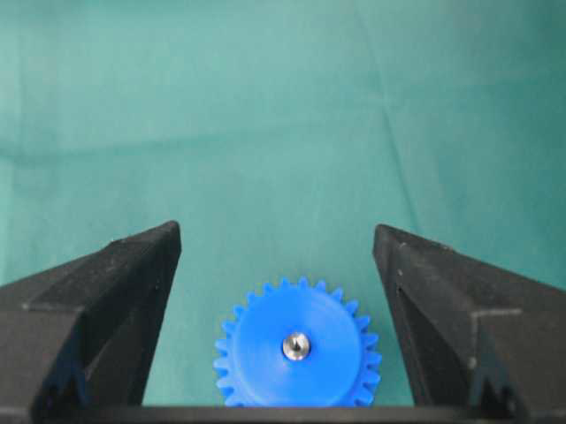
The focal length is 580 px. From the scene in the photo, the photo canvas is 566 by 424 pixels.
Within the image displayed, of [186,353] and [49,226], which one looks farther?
[49,226]

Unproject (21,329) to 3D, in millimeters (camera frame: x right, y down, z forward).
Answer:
(-36, 15, 80)

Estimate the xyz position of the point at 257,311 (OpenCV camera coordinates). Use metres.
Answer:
(-0.010, 0.043, 0.270)

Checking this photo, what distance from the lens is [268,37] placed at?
0.406 metres

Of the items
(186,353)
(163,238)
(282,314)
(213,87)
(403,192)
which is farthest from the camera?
(213,87)

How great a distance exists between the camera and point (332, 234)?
33.4cm

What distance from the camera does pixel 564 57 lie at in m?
0.385

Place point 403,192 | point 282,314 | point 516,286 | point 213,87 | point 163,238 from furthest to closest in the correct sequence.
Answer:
point 213,87 → point 403,192 → point 282,314 → point 163,238 → point 516,286

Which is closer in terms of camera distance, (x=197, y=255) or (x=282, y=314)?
(x=282, y=314)

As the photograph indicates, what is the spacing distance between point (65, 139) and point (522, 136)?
29.1 centimetres

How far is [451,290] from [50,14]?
1.373 feet

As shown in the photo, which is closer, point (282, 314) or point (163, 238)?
point (163, 238)

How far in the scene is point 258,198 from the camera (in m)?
0.347

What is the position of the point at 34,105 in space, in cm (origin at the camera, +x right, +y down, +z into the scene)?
(-16.5, -7.8, 38.8)

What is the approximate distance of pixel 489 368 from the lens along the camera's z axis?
0.266ft

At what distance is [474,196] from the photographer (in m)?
0.341

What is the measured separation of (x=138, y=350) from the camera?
5.14 inches

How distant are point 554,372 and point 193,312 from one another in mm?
258

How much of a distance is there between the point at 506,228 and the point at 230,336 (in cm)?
17.1

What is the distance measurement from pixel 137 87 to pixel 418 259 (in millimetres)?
317

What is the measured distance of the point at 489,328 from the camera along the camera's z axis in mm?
83

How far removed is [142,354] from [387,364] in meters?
0.193

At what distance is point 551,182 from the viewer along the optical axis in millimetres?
343
